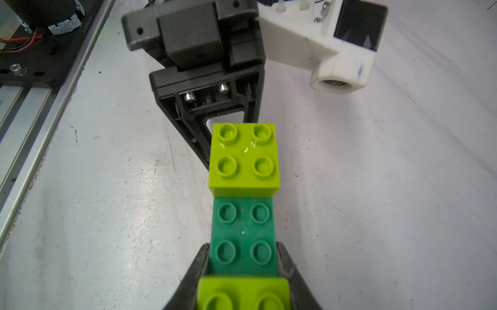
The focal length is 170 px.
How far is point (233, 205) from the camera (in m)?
0.083
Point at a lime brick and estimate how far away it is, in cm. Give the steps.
Position in the image: (244, 170)
Edges: (244, 123), (244, 196)
Size in pixels = 196 - 123 = 73 px
Actual size: about 3.4 cm
Distance = focal length * actual size / size in pixels = 170 * 3.4 / 73 = 7.9 cm
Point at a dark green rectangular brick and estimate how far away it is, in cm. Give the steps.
Position in the image: (242, 231)
Edges: (211, 236), (274, 237)
Size in pixels = sqrt((274 - 211)^2 + (237 - 236)^2) = 63 px
Actual size: about 3.0 cm
Distance = focal length * actual size / size in pixels = 170 * 3.0 / 63 = 8.1 cm
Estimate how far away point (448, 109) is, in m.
0.248
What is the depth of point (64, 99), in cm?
18.7
